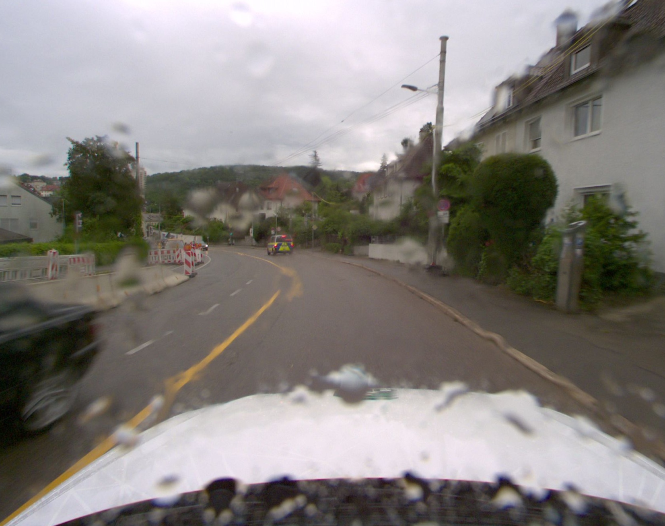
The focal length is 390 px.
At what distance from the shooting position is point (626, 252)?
877 centimetres

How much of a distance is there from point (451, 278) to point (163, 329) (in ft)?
30.8

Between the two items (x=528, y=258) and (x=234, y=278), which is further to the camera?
(x=234, y=278)

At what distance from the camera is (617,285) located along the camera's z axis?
8710mm

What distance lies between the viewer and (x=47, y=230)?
51.6m

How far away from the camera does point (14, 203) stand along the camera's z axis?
49.6 meters

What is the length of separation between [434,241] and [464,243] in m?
2.41

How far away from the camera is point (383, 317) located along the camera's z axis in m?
7.74

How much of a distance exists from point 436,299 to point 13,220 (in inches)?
2285

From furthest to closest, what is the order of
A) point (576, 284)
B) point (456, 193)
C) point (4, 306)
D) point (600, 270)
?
point (456, 193), point (600, 270), point (576, 284), point (4, 306)

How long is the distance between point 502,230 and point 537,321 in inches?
171

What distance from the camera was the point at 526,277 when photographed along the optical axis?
375 inches

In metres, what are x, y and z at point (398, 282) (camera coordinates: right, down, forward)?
(2.23, 0.63, 12.85)

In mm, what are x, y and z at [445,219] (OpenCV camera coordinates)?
(4405, -1661, 14692)

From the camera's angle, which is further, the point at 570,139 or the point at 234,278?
the point at 234,278

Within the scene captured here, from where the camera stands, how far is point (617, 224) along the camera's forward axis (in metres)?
8.44

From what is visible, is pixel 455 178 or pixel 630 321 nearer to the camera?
pixel 630 321

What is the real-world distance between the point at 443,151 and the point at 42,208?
176 ft

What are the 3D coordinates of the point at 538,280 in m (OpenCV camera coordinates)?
(4.90, 0.41, 8.99)

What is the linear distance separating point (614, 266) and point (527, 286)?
1915mm

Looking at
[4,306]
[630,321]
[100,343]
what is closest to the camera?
[4,306]

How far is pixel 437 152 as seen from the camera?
1607 cm

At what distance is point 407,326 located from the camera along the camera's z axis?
22.3 feet
